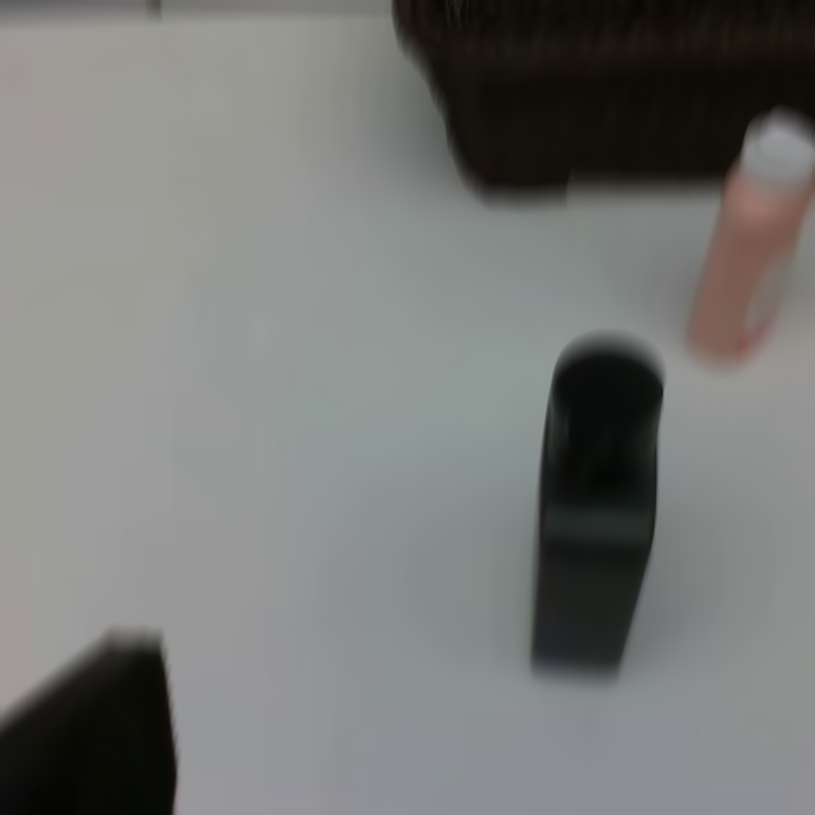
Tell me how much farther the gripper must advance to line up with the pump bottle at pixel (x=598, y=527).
15.4 cm

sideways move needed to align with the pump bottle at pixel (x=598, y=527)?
right 3.2 cm

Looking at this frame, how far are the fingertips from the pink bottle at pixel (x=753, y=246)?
31.3 cm

